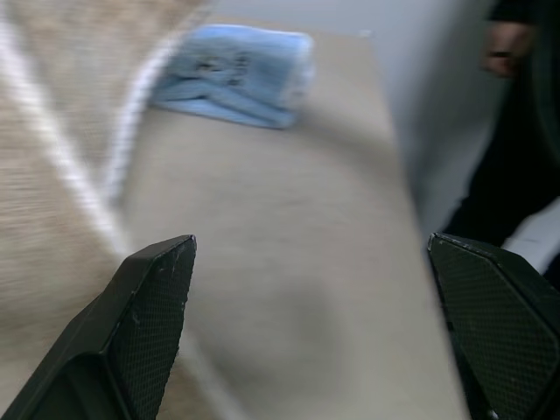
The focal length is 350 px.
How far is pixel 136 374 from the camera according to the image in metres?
0.063

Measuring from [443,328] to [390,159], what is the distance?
161mm

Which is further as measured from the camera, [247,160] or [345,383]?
[247,160]

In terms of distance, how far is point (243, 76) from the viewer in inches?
11.57

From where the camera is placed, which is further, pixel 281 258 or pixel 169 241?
pixel 281 258

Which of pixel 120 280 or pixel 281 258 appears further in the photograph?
pixel 281 258

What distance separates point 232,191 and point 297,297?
0.093 m

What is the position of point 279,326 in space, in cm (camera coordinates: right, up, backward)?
(0.0, -5.6, -16.9)

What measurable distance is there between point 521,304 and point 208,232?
6.63 inches

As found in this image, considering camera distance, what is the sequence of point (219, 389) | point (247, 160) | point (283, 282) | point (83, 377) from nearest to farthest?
point (83, 377)
point (219, 389)
point (283, 282)
point (247, 160)

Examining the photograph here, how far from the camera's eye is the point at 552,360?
0.057 m

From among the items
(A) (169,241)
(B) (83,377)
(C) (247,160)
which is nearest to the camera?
(B) (83,377)

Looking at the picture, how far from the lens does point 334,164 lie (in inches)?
11.16

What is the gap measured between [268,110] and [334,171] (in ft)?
0.277

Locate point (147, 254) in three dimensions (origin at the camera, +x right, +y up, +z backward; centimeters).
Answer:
(-3.1, -1.0, -8.1)

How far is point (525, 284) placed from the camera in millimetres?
67

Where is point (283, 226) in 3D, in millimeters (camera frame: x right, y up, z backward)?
(2, -9, -221)

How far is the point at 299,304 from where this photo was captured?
0.592 feet

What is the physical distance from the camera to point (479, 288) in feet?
0.258

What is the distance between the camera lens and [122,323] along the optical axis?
0.200 feet

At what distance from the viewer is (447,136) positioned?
32.57 inches

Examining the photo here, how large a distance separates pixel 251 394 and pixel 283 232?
99 millimetres

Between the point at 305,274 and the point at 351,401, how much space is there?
68 millimetres
